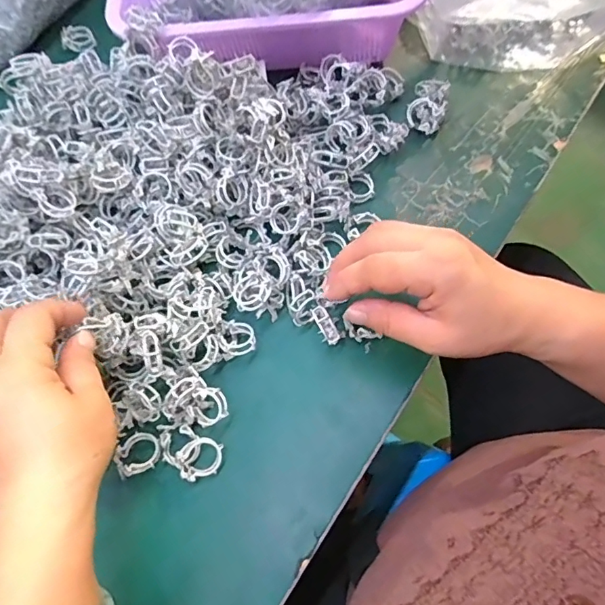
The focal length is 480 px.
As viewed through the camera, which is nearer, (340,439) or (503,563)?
(503,563)

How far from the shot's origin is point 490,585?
20.4cm

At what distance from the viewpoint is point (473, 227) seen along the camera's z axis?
1.236 ft

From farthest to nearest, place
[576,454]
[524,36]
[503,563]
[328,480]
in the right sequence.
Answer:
[524,36]
[328,480]
[576,454]
[503,563]

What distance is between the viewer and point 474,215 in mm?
379

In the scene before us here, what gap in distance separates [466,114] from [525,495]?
1.033 ft

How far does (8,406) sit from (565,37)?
52.3 cm

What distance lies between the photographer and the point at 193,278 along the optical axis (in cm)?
34.1

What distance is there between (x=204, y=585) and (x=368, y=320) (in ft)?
0.65

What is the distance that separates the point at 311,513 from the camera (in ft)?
1.00

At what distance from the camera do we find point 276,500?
30.9cm

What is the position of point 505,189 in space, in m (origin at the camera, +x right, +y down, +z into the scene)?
(0.164, -0.091, 0.387)

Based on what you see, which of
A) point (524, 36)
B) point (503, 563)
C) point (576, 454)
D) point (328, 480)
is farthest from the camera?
point (524, 36)

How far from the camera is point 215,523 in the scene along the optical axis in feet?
1.02

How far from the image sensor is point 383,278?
264mm

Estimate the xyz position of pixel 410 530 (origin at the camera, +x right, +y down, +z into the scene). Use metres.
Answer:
(0.071, 0.151, 0.313)

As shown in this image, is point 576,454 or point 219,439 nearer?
point 576,454

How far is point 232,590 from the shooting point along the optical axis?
0.30 meters

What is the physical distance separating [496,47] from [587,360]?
302mm

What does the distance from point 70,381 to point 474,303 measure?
0.23m

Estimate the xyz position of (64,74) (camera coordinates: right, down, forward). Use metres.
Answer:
(-0.205, -0.195, 0.414)

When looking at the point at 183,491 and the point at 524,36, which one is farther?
the point at 524,36

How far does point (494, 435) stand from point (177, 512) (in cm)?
35.6
